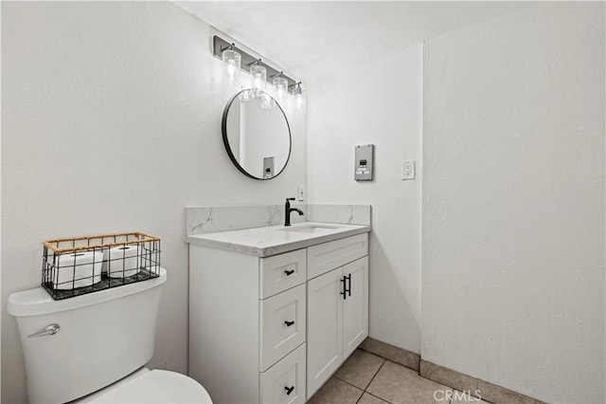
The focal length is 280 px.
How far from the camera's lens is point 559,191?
1.34 m

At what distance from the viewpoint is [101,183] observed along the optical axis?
116cm

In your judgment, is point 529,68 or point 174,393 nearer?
point 174,393

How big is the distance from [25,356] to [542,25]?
98.8 inches

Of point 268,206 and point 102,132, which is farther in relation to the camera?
point 268,206

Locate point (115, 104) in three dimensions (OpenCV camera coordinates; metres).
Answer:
(-0.82, -0.42, 1.20)

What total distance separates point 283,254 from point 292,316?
0.29 metres

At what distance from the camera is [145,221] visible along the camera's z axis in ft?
4.24

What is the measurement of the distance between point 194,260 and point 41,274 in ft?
1.87

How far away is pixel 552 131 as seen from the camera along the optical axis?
136 centimetres

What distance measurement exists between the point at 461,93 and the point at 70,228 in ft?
6.66

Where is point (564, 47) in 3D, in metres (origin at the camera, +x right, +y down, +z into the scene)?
(1.27, -0.74, 1.34)

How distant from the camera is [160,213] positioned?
1.35 m

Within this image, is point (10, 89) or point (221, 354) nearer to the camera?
point (10, 89)

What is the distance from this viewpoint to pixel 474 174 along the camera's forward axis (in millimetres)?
1562

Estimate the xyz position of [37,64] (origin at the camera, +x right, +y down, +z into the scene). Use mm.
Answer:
(-962, -496, 1004)

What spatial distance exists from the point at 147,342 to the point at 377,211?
4.95 feet

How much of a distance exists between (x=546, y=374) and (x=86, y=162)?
7.61 ft

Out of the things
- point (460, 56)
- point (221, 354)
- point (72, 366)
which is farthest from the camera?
point (460, 56)

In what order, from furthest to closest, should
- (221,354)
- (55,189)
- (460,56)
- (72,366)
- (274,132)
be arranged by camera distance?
1. (274,132)
2. (460,56)
3. (221,354)
4. (55,189)
5. (72,366)

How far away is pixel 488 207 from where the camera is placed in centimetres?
152

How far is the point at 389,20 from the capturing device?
1.55m

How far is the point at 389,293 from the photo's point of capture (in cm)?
189
